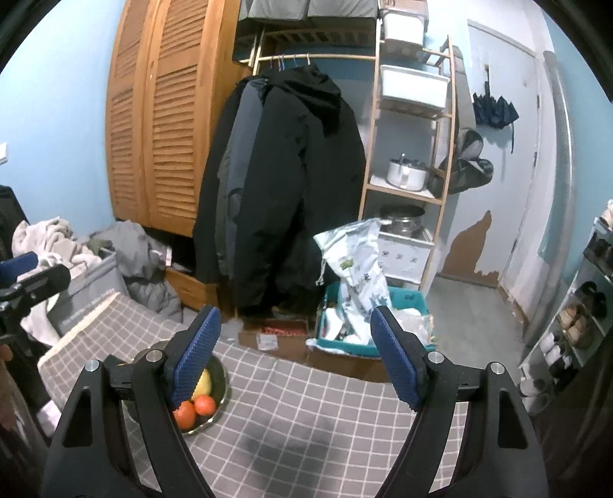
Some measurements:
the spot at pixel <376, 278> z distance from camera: 73 cm
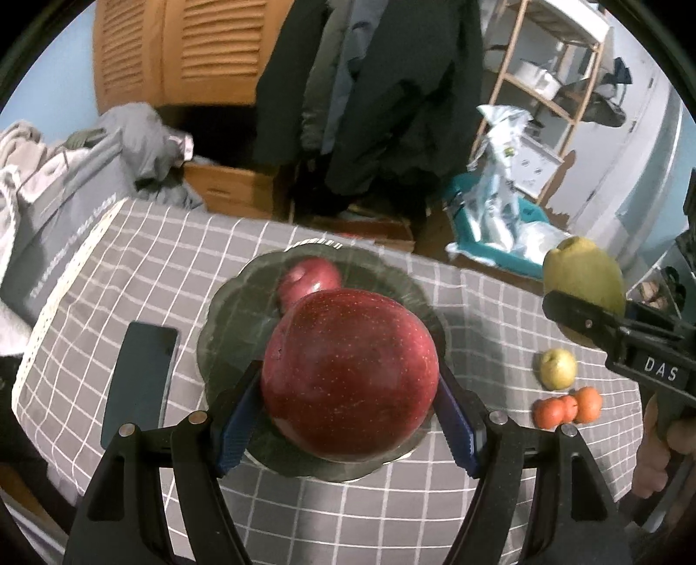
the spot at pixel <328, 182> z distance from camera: 51 cm
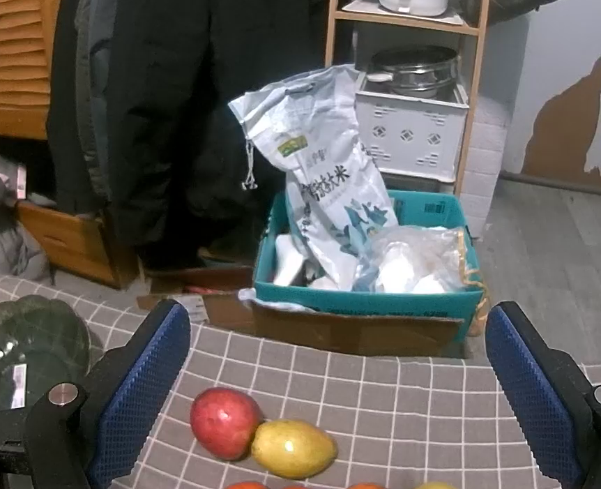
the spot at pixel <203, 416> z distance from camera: 38 cm
